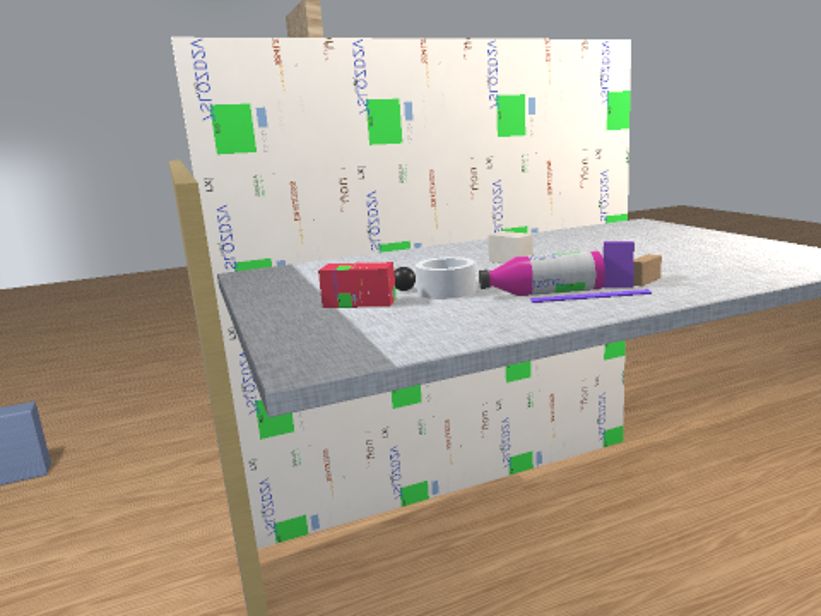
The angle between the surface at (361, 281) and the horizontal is 90°.
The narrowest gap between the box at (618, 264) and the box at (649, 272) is 1.0cm.
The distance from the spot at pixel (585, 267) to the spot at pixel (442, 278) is 22.7cm.
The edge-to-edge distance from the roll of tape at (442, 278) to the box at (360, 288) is 3.9cm.
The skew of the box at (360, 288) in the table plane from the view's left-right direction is 11°.
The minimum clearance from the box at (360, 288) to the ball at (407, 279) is 3.2cm.
